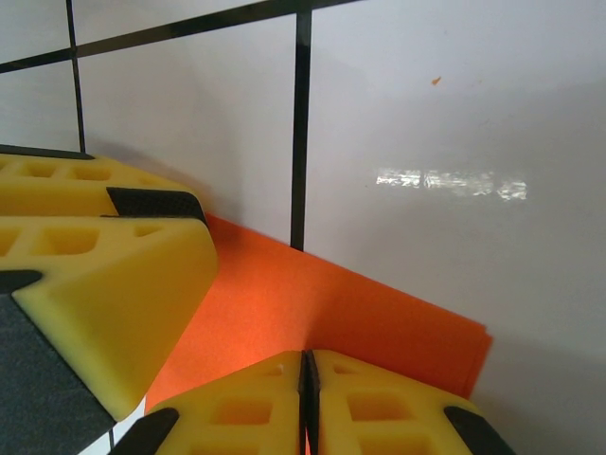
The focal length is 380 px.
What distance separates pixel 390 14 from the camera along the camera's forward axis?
68 mm

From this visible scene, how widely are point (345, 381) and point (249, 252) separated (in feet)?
0.14

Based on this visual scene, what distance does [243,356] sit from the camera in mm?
106

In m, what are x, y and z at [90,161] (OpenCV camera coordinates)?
(-0.060, -0.020, 0.105)

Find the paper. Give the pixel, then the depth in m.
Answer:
(331, 303), 0.086 m

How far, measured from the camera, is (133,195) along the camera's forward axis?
94 millimetres

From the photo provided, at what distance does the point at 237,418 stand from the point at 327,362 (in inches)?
0.85

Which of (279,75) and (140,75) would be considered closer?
(279,75)

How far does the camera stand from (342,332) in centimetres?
8.6

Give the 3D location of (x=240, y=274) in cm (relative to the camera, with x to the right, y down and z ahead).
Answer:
(-1.7, 1.2, 10.2)

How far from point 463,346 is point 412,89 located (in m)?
0.05

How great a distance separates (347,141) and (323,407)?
0.05 m

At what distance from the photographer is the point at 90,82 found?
0.13 m

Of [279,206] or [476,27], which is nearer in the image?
[476,27]

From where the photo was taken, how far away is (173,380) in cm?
12.9

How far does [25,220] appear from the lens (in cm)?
7.2

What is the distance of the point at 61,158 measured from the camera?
0.337 ft

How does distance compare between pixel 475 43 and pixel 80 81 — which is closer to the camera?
pixel 475 43
